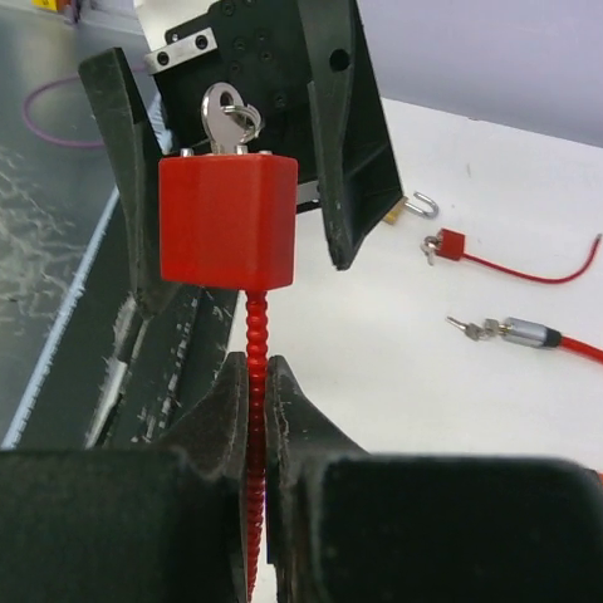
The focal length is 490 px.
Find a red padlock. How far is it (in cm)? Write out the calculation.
Position in the image: (228, 206)
Edge pixels: (160, 222), (294, 222)
Size in the image = 294 − 160 = 134 px
Actual size ≈ 3.3 cm
Distance from the camera = focal length × actual size / size in the image = 490 × 3.3 / 134 = 12.1 cm
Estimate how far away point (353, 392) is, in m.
0.495
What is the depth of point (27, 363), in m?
0.461
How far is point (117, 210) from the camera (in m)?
0.568
